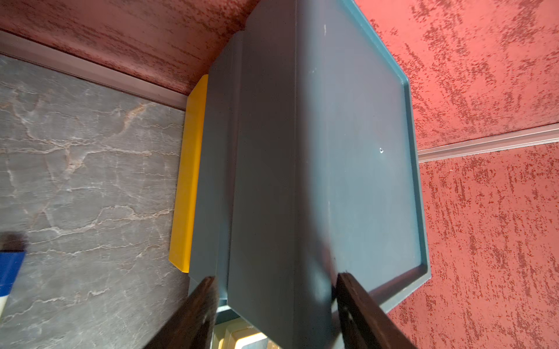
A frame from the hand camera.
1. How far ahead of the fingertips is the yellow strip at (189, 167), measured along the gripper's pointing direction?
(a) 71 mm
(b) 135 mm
b
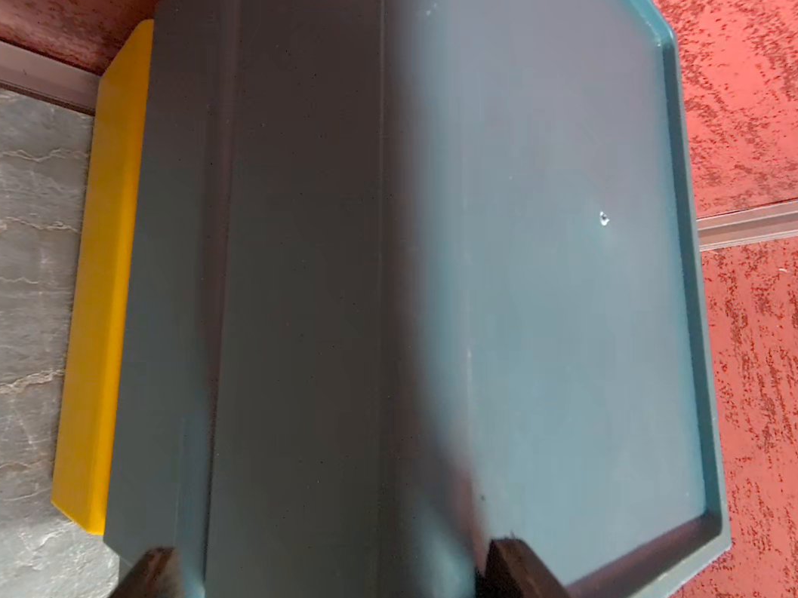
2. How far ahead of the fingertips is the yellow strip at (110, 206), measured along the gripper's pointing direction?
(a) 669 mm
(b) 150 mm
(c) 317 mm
b
